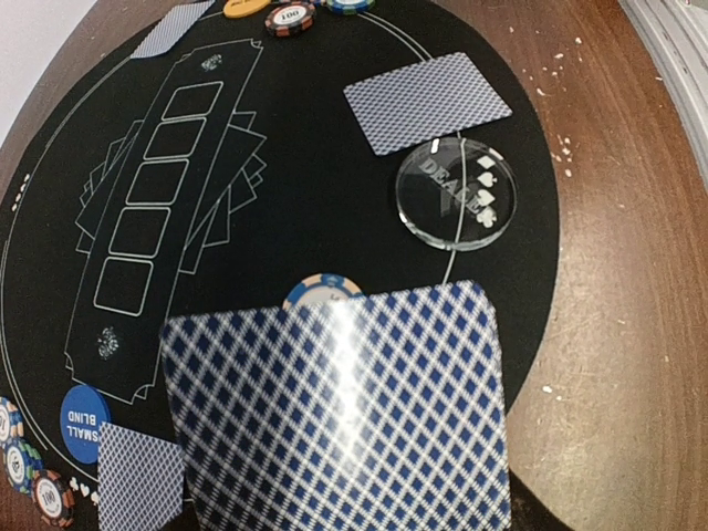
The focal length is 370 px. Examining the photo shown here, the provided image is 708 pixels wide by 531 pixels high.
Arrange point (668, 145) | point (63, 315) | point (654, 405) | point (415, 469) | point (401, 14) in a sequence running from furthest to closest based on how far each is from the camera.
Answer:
point (401, 14) > point (63, 315) > point (668, 145) > point (654, 405) > point (415, 469)

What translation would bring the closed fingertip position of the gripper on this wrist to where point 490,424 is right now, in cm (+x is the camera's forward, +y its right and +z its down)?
(-2.9, 2.3, -2.5)

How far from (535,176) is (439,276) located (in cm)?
7.6

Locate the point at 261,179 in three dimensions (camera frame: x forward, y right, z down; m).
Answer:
(0.199, -0.057, -0.055)

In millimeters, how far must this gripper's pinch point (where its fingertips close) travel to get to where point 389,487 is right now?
37

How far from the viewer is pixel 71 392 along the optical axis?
0.574 ft

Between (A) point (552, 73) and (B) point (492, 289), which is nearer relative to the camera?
(B) point (492, 289)

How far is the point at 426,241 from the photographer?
0.172m

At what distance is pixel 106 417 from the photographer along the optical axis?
0.167 m

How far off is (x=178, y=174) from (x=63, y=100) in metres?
0.255

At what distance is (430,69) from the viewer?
20.7 cm

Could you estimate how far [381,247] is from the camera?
17.7cm

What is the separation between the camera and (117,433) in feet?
0.537

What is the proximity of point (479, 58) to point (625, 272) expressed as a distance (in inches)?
6.30

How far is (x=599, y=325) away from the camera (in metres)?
0.152

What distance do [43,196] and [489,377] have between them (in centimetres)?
36.1

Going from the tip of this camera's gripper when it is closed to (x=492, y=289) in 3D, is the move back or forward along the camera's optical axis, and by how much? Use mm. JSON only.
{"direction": "forward", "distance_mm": 70}

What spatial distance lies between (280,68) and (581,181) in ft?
0.680

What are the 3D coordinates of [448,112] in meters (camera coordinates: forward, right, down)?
(0.194, 0.048, -0.094)

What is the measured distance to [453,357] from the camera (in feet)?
0.215

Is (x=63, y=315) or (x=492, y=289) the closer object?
(x=492, y=289)

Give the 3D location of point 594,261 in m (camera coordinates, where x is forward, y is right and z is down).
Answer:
(0.161, 0.115, -0.008)

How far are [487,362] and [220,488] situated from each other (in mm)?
54

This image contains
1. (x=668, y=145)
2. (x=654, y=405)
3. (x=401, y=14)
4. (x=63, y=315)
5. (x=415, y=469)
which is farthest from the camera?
(x=401, y=14)

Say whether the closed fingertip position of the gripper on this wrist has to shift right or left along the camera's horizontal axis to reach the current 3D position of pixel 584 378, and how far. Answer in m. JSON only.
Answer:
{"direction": "right", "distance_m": 0.100}

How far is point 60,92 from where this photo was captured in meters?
0.298

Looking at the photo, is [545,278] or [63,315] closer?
[545,278]
